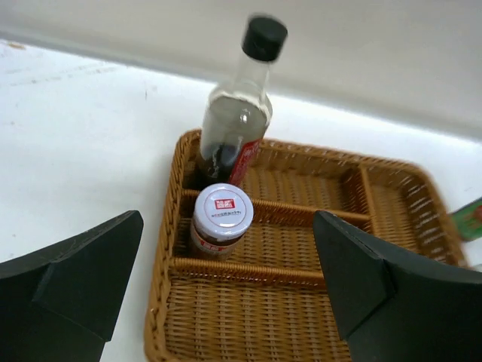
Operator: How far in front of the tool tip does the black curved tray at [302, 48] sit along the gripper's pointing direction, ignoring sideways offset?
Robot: I can't answer that: there isn't a black curved tray in the photo.
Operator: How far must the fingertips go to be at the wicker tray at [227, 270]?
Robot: about 18.7cm
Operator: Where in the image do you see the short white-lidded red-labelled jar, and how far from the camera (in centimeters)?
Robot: [219, 219], 29.7cm
